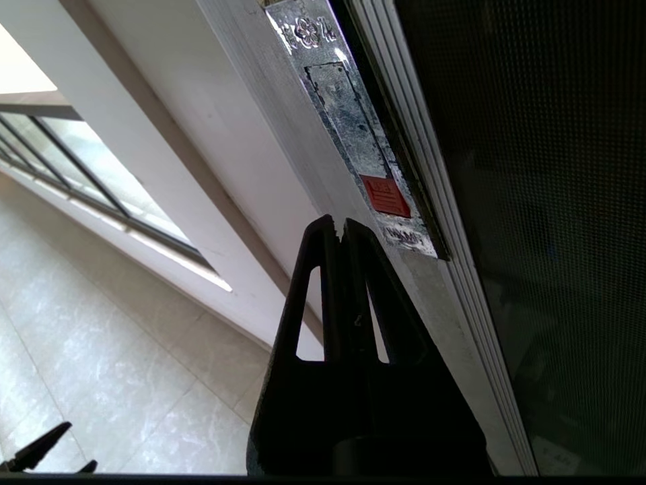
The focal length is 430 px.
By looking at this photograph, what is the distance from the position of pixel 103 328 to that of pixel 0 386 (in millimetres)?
846

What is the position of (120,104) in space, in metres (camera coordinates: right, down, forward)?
(-0.394, -0.268, 0.821)

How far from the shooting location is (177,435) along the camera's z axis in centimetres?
188.2

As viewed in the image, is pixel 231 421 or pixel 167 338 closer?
pixel 231 421

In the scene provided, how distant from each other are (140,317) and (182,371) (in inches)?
23.48

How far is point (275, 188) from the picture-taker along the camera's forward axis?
0.750 metres

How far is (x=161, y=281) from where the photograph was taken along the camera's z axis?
105.72 inches

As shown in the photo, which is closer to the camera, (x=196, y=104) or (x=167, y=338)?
(x=196, y=104)

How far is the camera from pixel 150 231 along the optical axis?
2046 millimetres

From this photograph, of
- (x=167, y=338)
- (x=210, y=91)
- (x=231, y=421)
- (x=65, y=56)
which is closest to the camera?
(x=210, y=91)

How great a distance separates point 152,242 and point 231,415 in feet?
2.849

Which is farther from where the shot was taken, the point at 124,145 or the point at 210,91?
the point at 124,145

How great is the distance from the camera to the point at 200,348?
7.084ft

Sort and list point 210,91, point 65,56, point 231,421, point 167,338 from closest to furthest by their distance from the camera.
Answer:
point 210,91
point 65,56
point 231,421
point 167,338

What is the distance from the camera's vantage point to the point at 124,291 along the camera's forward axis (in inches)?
109.42

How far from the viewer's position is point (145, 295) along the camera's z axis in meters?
2.657

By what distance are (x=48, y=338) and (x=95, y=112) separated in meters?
2.540

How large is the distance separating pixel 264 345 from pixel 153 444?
0.667 metres

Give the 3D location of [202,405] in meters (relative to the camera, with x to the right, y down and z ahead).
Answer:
(-0.546, 0.730, 1.929)

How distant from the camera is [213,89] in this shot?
2.064 ft

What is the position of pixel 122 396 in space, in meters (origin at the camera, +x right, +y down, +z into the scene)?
(-1.035, 0.792, 2.187)

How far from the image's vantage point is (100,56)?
0.717 metres

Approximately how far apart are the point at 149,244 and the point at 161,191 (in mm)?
1006
